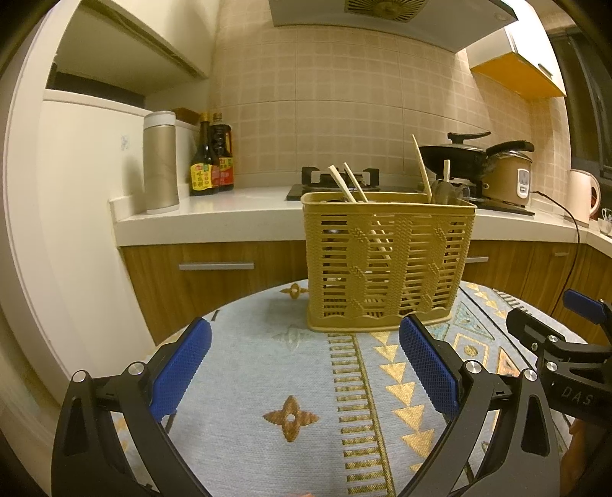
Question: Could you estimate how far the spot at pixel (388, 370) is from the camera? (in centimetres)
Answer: I'd estimate 19.8cm.

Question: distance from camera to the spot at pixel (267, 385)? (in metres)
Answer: Its depth is about 0.190m.

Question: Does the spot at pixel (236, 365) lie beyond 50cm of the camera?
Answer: no

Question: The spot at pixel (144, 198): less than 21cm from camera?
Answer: no

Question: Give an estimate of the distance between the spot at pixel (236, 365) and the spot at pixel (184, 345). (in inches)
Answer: Approximately 6.1in.

